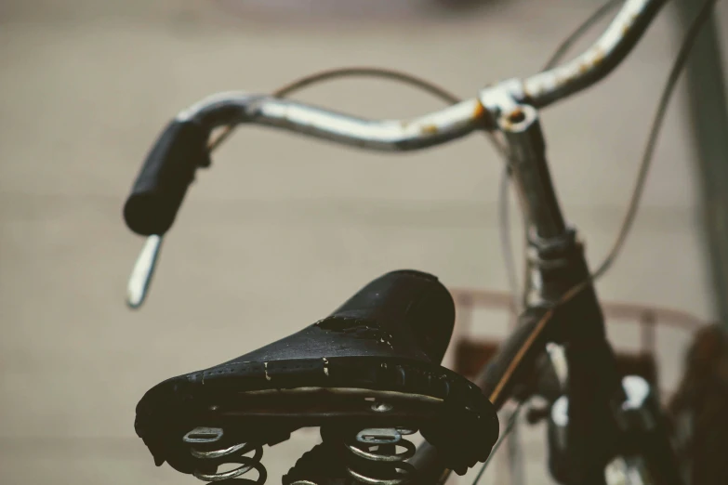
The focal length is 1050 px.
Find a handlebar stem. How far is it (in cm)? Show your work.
Location: (532, 171)
Endpoints: (515, 109), (550, 238)
Apparent size = √((550 − 515)² + (238 − 109)²) = 134 px
True size ≈ 10.2 cm
Distance = focal length × true size ÷ apparent size = 1050 × 10.2 ÷ 134 = 79.9 cm
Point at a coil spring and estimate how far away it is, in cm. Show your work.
Location: (224, 456)
Endpoints: (182, 439), (267, 476)
Apparent size = √((267 − 182)² + (476 − 439)²) = 93 px
True size ≈ 5.4 cm
Distance = focal length × true size ÷ apparent size = 1050 × 5.4 ÷ 93 = 61.0 cm
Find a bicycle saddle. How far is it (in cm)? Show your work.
Location: (330, 385)
Endpoints: (135, 426), (461, 376)
Apparent size = √((461 − 135)² + (426 − 376)²) = 330 px
True size ≈ 18.6 cm
Distance = focal length × true size ÷ apparent size = 1050 × 18.6 ÷ 330 = 59.2 cm
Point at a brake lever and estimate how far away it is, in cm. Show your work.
Location: (143, 272)
Endpoints: (131, 308), (156, 235)
Apparent size = √((156 − 131)² + (308 − 235)²) = 77 px
True size ≈ 6.3 cm
Distance = focal length × true size ÷ apparent size = 1050 × 6.3 ÷ 77 = 85.9 cm
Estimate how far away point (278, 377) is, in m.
0.575
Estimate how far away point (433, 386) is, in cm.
58.0
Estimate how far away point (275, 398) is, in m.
0.583
